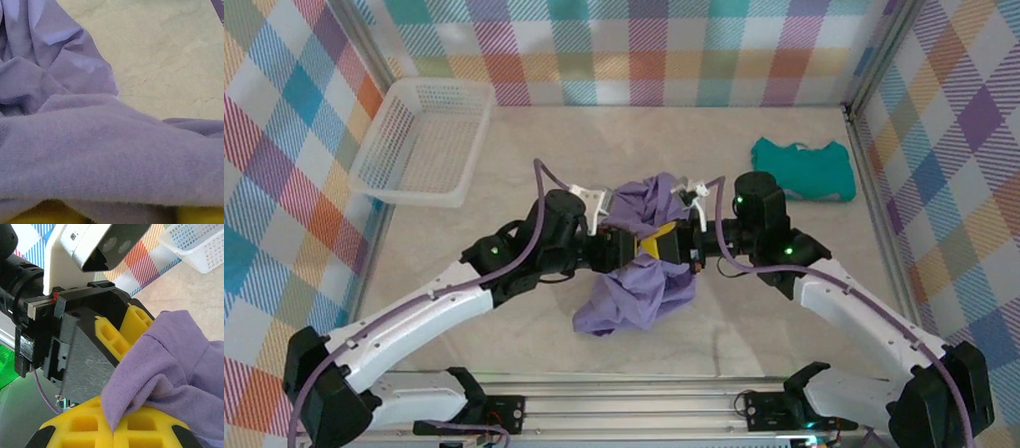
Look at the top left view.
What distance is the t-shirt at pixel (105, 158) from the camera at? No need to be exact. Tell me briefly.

58 mm, roughly.

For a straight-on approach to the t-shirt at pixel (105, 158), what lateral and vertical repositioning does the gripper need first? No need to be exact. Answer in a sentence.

Move the gripper 6 mm to the left and 37 mm up.

